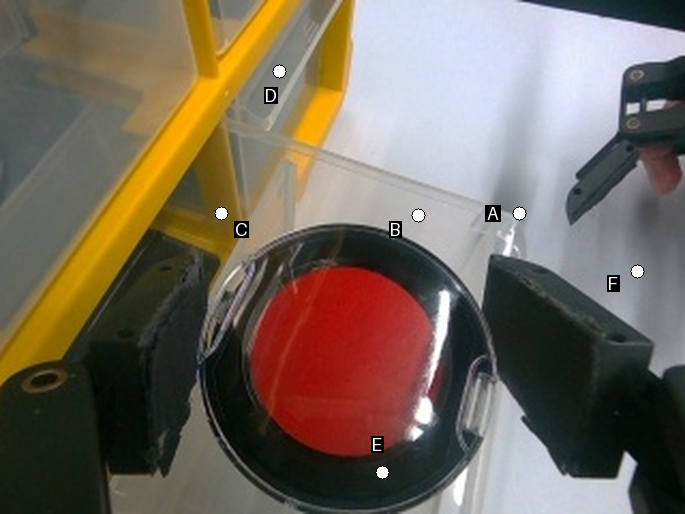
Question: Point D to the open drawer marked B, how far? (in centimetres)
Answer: 8.4 cm

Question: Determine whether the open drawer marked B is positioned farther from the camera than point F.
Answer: no

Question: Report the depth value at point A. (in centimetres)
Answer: 28.0 cm

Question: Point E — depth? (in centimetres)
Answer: 7.8 cm

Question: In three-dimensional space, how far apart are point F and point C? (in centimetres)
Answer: 22.6 cm

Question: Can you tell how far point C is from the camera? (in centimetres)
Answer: 19.4 cm

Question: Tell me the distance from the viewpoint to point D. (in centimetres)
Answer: 18.5 cm

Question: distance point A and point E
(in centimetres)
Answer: 23.3 cm

